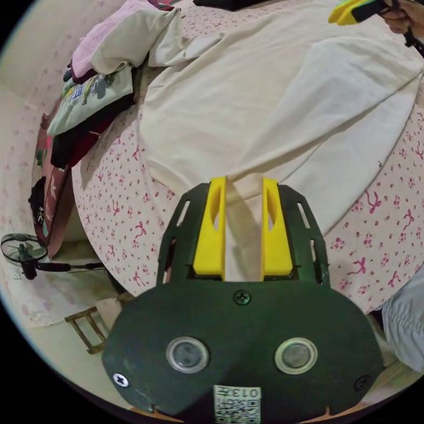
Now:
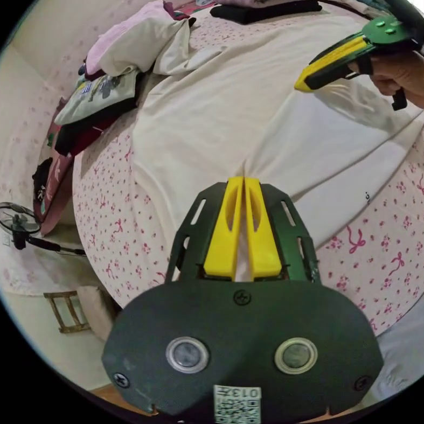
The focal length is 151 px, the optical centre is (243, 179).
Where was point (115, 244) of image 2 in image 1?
[140, 249]
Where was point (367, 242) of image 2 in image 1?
[382, 202]
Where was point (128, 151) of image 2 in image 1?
[136, 149]
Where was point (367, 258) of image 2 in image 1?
[384, 216]
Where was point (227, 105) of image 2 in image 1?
[238, 91]
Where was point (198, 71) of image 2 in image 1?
[201, 59]
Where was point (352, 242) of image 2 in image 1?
[371, 203]
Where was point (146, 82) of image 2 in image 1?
[140, 77]
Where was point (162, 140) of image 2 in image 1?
[176, 132]
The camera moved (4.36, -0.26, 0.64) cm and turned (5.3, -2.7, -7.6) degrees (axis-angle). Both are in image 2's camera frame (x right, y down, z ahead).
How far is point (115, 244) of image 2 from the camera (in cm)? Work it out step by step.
In image 1: (140, 249)
Lens distortion: too large to triangulate
Estimated depth: about 18.7 cm
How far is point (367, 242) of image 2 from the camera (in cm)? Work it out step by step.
In image 1: (382, 202)
Lens distortion: too large to triangulate
Estimated depth: about 13.0 cm
